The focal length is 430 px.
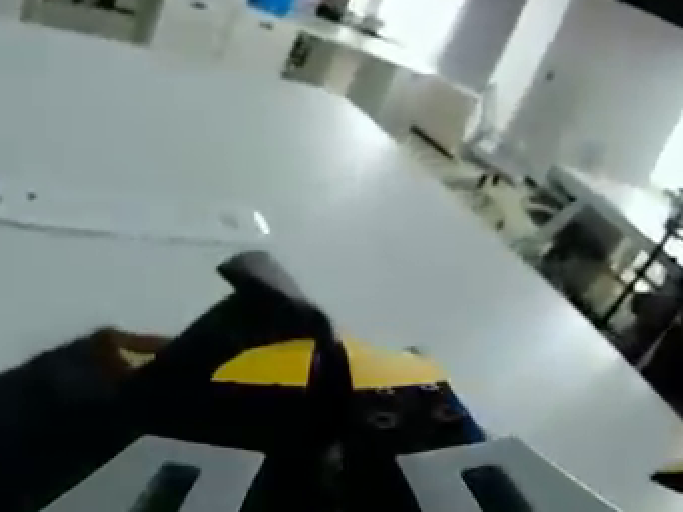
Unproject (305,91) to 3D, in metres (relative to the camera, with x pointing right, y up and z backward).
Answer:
(-0.085, 0.387, -0.947)

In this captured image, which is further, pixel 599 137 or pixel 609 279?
pixel 599 137

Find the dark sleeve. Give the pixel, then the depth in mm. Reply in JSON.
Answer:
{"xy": [47, 439], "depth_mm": 175}

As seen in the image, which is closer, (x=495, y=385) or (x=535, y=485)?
(x=535, y=485)

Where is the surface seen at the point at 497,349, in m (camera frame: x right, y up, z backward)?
(0.167, -0.107, -0.436)

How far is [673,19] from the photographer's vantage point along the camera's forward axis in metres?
2.78

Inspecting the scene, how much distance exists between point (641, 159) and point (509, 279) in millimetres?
3952

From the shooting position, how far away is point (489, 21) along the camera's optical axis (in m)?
3.41

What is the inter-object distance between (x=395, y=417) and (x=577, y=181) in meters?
2.17

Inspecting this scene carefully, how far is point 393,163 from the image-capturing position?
0.78 metres

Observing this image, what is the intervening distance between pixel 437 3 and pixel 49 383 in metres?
5.47

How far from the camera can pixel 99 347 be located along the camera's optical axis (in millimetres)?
238

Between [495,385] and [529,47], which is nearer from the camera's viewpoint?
[495,385]

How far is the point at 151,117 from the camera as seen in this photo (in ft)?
1.68

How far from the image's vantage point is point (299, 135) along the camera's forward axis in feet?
2.25

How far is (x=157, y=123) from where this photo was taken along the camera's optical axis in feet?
1.67

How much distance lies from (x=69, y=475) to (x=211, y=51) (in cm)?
225.0

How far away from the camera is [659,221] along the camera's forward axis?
6.587 ft
